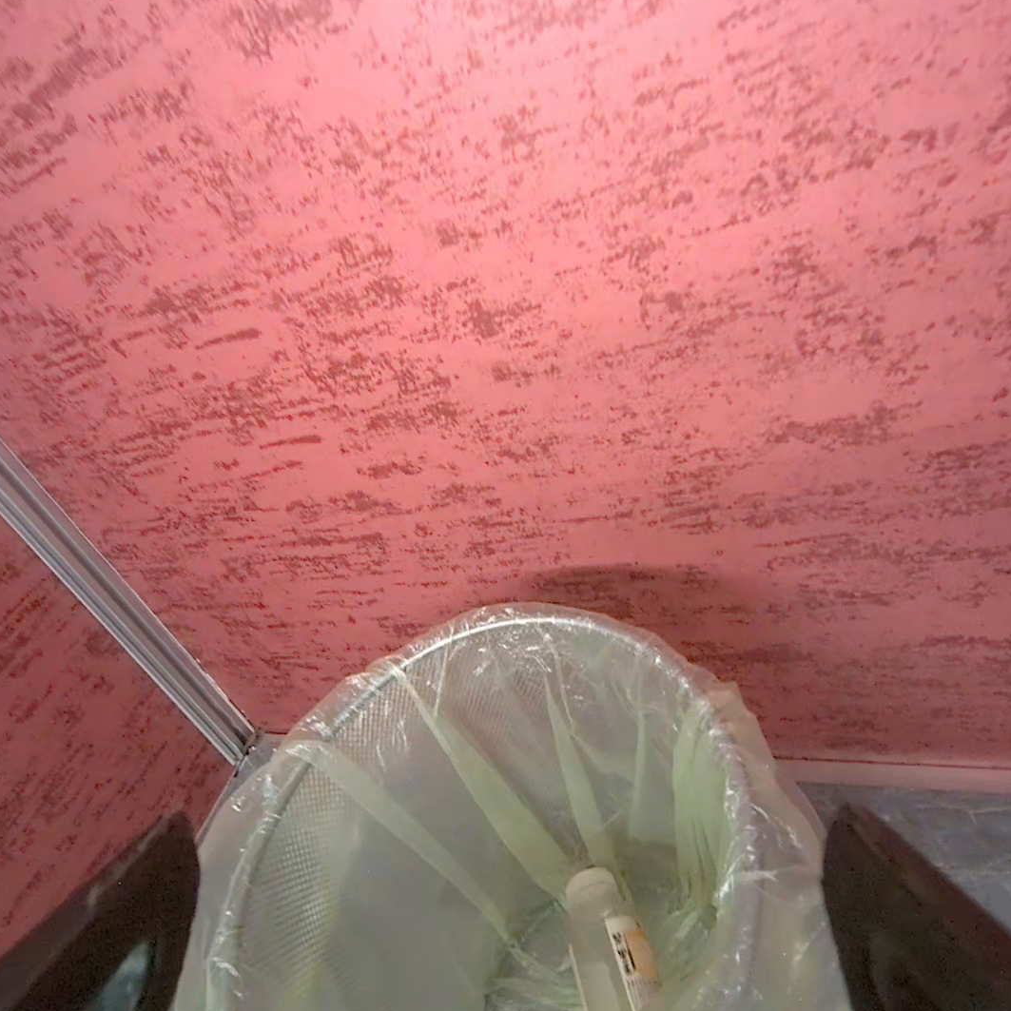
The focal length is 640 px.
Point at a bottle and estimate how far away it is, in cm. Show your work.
Position in the image: (611, 951)
Opposite edges: (571, 960), (648, 942)
Span in the image = √((648 - 571)² + (960 - 942)²) = 79 px
True span ≈ 5.1 cm
Distance = focal length · true span / span in the image = 640 · 5.1 / 79 = 41.3 cm
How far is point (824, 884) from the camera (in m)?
0.095
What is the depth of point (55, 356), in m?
0.536
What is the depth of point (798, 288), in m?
0.336
